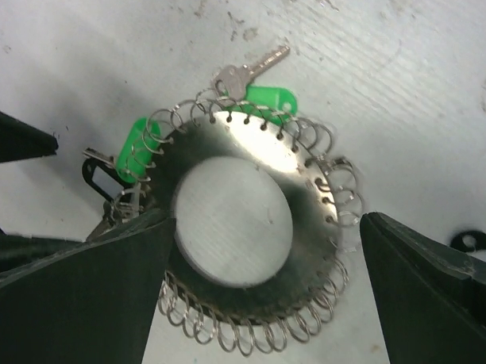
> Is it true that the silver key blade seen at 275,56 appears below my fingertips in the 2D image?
no
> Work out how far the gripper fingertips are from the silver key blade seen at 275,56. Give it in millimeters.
103 millimeters
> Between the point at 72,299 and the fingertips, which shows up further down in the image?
the point at 72,299
